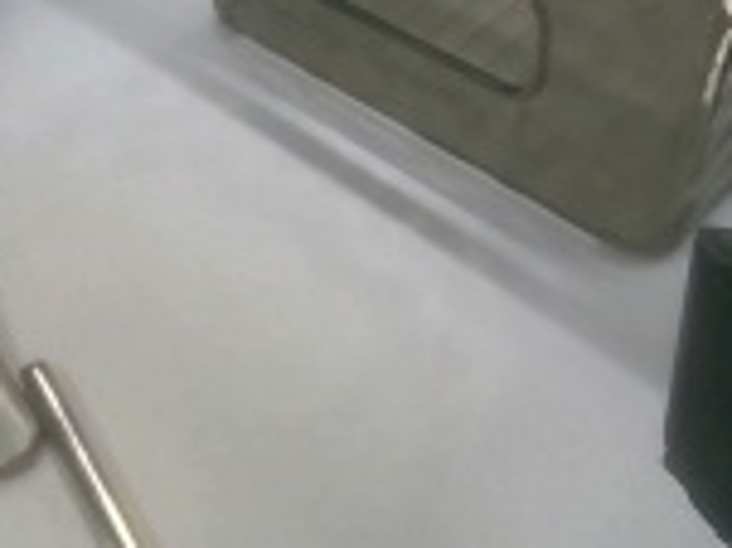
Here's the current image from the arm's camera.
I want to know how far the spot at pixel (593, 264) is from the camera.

24.8 centimeters

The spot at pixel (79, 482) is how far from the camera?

21.3 centimeters

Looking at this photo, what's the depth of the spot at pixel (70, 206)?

26.4 centimeters

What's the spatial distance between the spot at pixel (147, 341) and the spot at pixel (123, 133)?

7.1 centimeters

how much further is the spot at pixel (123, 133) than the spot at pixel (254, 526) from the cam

7.2 centimeters

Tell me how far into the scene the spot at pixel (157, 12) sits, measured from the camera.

31.5 centimeters

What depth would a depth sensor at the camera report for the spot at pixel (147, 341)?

23.6 centimeters

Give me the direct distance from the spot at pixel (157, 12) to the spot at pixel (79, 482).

16.0 centimeters

